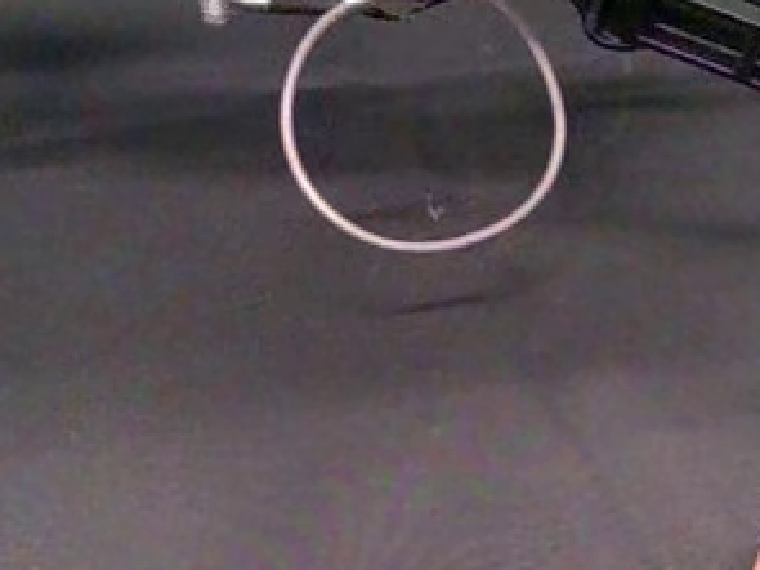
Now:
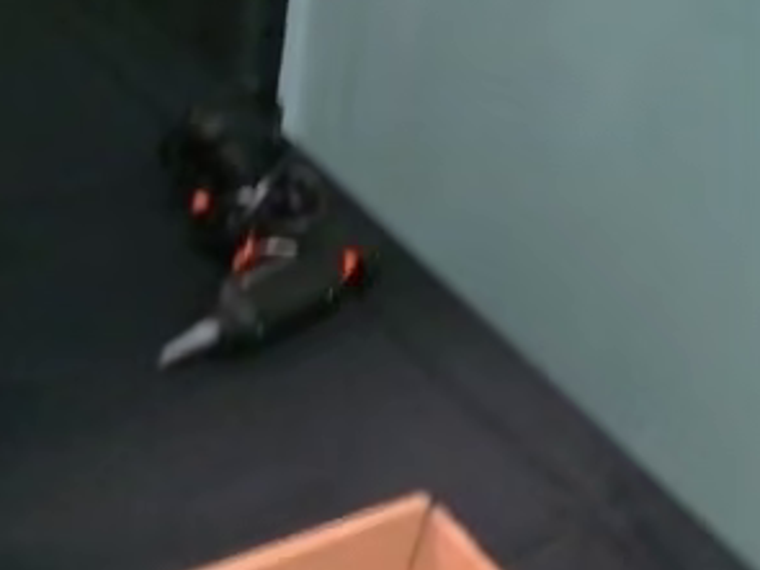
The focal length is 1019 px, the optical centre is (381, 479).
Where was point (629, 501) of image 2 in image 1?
out of view
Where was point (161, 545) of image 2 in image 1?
out of view
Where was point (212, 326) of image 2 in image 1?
out of view
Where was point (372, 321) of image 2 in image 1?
out of view
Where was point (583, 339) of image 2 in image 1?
out of view
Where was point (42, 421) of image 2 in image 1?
out of view
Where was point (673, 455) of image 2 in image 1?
out of view
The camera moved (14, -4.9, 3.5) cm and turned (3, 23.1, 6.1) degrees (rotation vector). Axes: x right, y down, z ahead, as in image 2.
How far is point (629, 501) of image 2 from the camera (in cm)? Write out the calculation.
Same point in image 1: out of view, so can't triangulate
Estimated depth ≈ 38.9 cm
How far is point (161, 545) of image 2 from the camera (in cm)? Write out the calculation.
Same point in image 1: out of view, so can't triangulate
Estimated depth ≈ 32.4 cm
